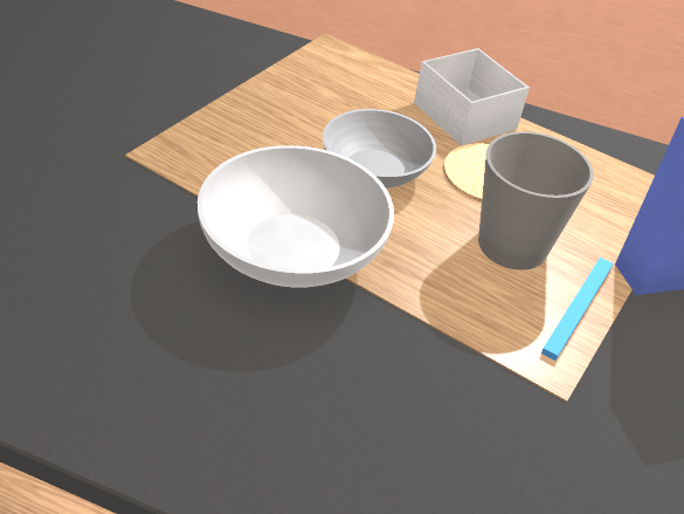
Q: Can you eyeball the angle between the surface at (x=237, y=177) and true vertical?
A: 27°.
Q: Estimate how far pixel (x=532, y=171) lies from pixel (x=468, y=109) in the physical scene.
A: 0.12 m.
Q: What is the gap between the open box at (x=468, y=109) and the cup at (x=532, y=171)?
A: 0.11 m.
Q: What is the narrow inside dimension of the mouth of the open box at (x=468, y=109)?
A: 0.07 m.
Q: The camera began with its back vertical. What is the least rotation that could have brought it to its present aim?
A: 43°.
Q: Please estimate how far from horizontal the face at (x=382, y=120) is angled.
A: 67°.
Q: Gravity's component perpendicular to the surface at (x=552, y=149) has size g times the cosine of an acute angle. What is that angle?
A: 81°.
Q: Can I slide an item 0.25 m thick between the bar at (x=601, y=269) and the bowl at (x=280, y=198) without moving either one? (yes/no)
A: No.
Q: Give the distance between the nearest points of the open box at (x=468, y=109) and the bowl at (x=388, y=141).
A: 0.05 m.
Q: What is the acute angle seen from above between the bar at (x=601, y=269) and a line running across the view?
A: 57°.
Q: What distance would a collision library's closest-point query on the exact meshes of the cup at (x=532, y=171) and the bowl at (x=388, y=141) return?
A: 0.06 m.
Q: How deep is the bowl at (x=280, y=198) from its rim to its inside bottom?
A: 0.05 m.
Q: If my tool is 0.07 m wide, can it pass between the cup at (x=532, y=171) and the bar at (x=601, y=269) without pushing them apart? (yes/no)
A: No.
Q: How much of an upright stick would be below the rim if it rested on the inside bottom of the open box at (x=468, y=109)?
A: 0.05 m.
